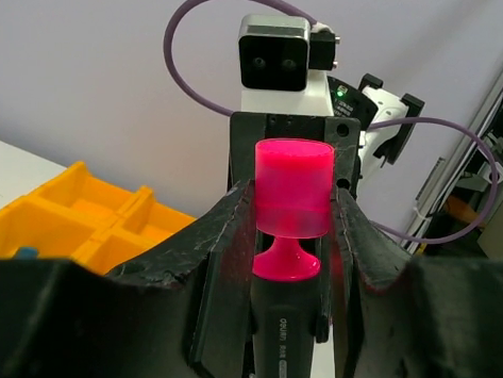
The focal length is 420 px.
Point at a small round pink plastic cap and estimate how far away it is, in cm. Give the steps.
Position in the image: (294, 168)
Endpoints: (294, 140), (294, 236)
Size in the image = 236 - 140 = 96 px
True size ≈ 3.2 cm
Distance = focal length * true size / size in the image = 420 * 3.2 / 96 = 14.0 cm
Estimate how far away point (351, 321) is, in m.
0.063
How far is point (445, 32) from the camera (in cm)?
74.4
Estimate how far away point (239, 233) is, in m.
0.111
